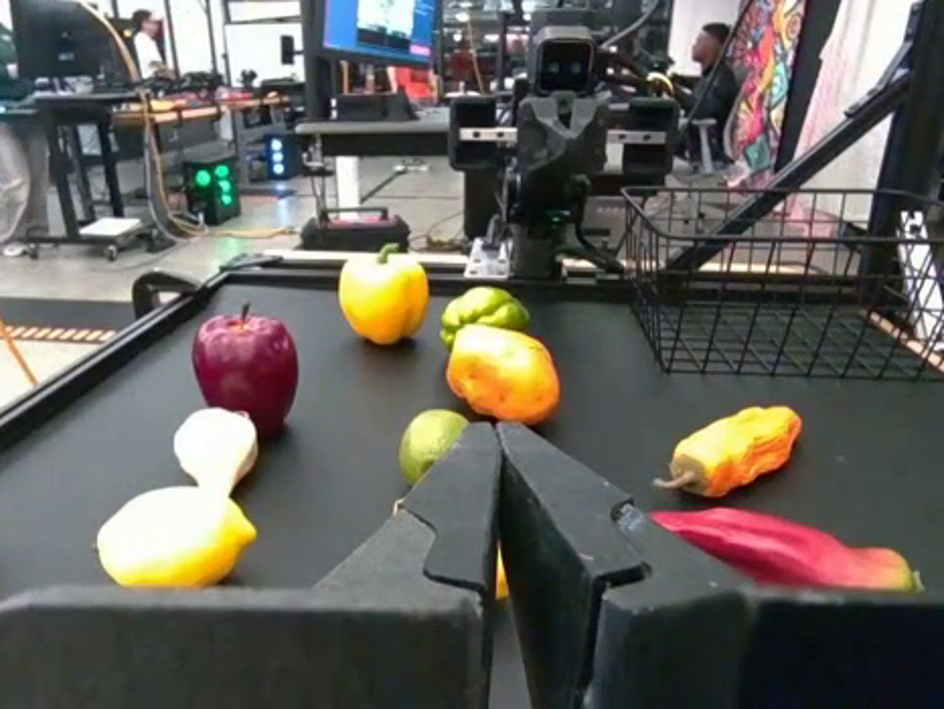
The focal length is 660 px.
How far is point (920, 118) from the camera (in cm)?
62.6
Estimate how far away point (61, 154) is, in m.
4.258
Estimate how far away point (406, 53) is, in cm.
163.6
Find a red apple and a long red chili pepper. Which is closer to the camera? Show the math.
Red apple: pixel (242, 353), depth ~ 43.7 cm
Long red chili pepper: pixel (778, 549), depth ~ 31.1 cm
Comparison: 31.1 < 43.7
Answer: long red chili pepper
